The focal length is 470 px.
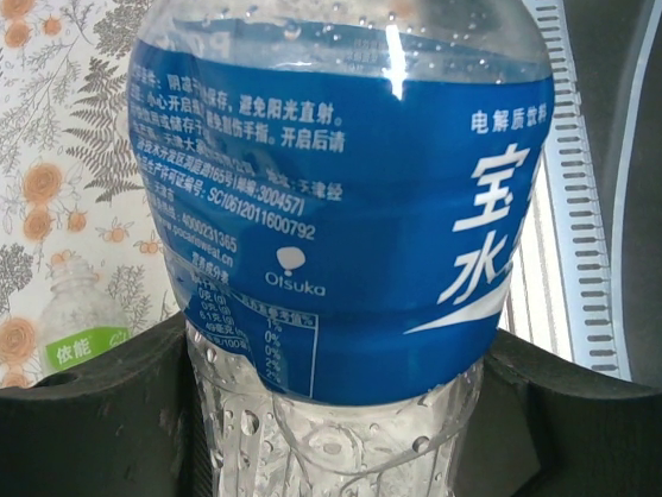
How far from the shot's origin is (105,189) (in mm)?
431

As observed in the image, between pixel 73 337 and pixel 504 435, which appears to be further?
pixel 73 337

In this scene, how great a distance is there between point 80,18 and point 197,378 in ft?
1.712

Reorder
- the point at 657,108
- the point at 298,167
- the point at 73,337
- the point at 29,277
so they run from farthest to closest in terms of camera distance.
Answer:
the point at 29,277 > the point at 657,108 > the point at 73,337 > the point at 298,167

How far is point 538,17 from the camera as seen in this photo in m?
0.424

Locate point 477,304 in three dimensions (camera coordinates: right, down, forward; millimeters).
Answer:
(25, 9, 79)

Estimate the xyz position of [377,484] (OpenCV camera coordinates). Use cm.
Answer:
(0.9, 4.4, 8.7)

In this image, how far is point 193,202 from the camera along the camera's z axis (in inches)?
2.64

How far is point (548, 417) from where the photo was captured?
0.220 ft

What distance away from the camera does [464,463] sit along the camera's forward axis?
9.9 centimetres

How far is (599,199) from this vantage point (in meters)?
0.385

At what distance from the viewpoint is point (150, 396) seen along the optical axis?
7.7cm

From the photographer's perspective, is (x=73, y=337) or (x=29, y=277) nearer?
(x=73, y=337)

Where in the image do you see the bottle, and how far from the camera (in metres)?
[333, 222], 0.065 metres

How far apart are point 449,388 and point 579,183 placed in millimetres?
365

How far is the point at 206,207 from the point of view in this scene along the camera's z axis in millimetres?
67

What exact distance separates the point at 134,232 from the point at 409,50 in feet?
1.331

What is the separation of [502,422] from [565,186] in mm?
359
